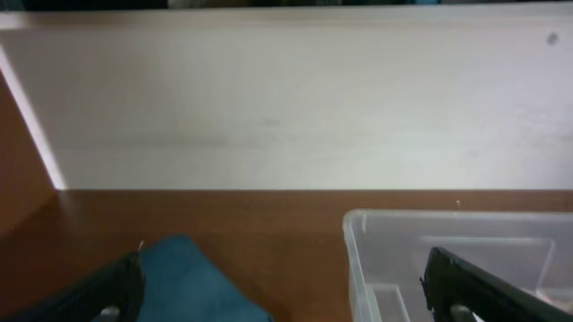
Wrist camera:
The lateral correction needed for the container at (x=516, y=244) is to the right.
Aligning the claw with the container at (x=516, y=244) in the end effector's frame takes 317 mm right and 206 mm down.
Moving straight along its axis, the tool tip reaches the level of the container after 238 mm.
